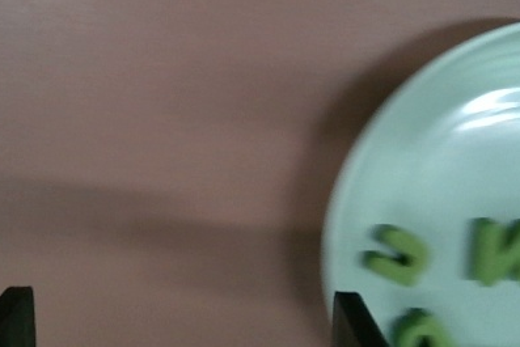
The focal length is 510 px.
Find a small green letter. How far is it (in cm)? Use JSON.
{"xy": [402, 267], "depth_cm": 23.5}
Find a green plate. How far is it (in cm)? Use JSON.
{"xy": [507, 131], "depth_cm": 23.3}
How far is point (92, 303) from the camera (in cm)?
24.7
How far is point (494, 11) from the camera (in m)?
0.229
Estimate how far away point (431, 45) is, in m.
0.231
